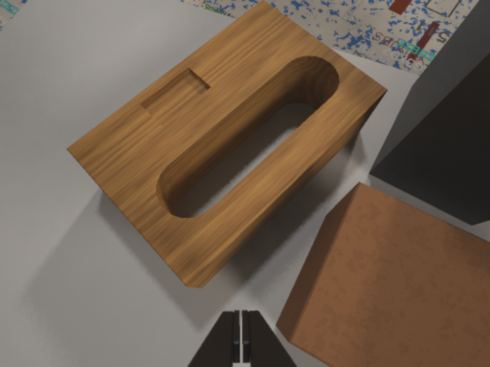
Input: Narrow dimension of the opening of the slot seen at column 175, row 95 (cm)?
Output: 1.9 centimeters
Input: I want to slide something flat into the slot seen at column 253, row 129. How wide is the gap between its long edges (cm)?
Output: 3.2 centimeters
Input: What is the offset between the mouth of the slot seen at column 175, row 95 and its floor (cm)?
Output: 0.4 centimeters
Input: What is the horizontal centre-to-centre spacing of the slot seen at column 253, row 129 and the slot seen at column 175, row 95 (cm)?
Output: 4.7 centimeters
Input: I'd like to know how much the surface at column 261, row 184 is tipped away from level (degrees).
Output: 0 deg
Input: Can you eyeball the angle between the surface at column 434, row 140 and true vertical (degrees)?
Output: 0 deg
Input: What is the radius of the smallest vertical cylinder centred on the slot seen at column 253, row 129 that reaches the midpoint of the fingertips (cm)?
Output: 8.9 centimeters
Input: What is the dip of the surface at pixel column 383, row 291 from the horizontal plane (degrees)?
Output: 0 deg
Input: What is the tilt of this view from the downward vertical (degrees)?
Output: 19 deg
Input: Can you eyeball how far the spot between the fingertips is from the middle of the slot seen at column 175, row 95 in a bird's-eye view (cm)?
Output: 11.6 centimeters
